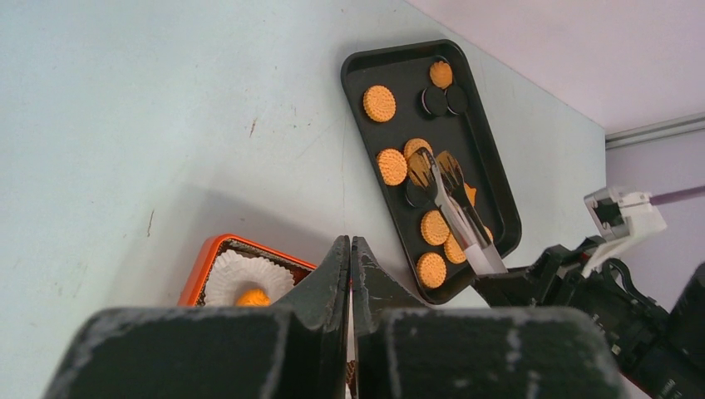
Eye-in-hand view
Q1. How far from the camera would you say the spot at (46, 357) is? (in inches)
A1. That's 11.0 inches.

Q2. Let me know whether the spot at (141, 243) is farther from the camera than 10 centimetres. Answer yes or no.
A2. Yes.

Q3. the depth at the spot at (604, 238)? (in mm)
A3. Its depth is about 284 millimetres.

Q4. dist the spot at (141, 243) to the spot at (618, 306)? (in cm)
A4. ~40.5 centimetres

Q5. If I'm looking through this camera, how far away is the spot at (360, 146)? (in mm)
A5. Estimated at 459 millimetres.

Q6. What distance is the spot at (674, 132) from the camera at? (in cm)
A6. I'd say 74.8 centimetres.

